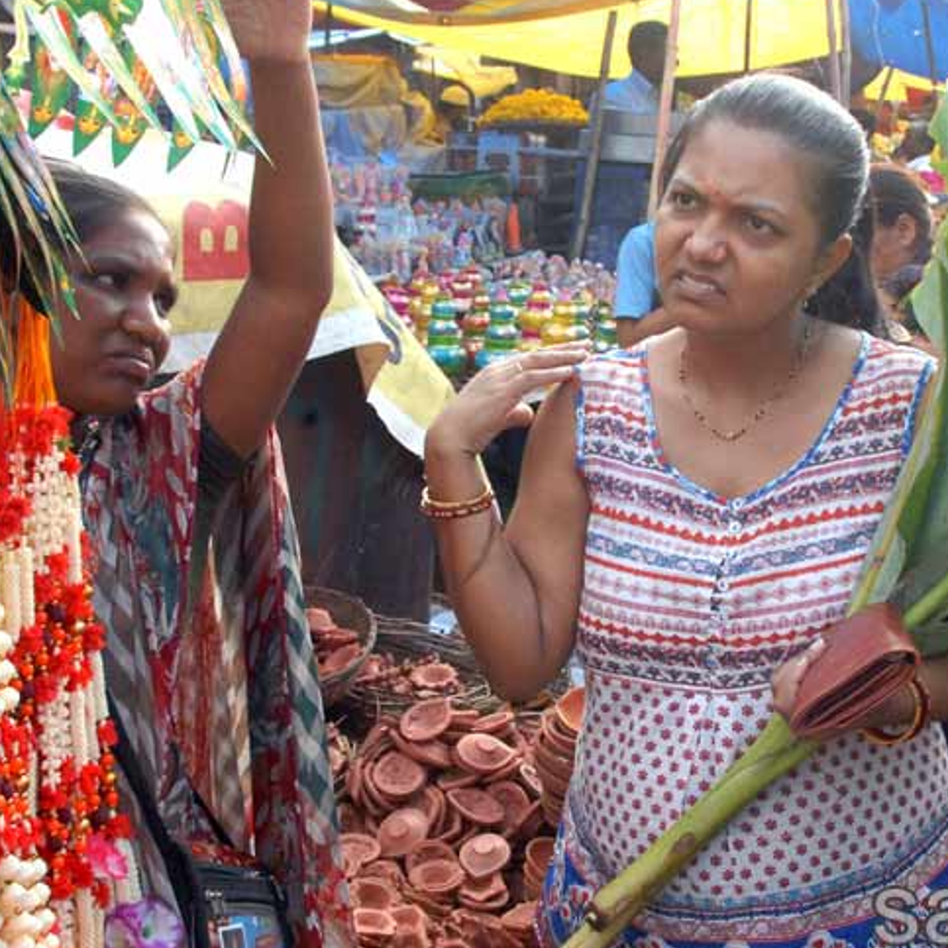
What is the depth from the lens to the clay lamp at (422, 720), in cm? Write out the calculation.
Edge pixels: (398, 721), (452, 721)
True span across the view: about 13.0 cm
Span in the image = 452 - 398 = 54 px
Focal length: about 1450 px
Depth = focal length * true span / span in the image = 1450 * 13.0 / 54 = 349.1 cm
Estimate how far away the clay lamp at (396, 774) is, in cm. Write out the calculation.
Edge pixels: (365, 777), (427, 777)
True span across the view: about 14.4 cm
Span in the image = 427 - 365 = 62 px
Depth = focal length * true span / span in the image = 1450 * 14.4 / 62 = 336.8 cm
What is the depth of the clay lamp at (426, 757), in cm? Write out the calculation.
Edge pixels: (400, 749), (450, 748)
True span across the view: about 12.0 cm
Span in the image = sqrt((450 - 400)^2 + (749 - 748)^2) = 50 px
Depth = focal length * true span / span in the image = 1450 * 12.0 / 50 = 348.0 cm
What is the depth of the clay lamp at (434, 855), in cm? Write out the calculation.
Edge pixels: (404, 861), (457, 855)
True span across the view: about 11.7 cm
Span in the image = sqrt((457 - 404)^2 + (861 - 855)^2) = 53 px
Depth = focal length * true span / span in the image = 1450 * 11.7 / 53 = 320.1 cm
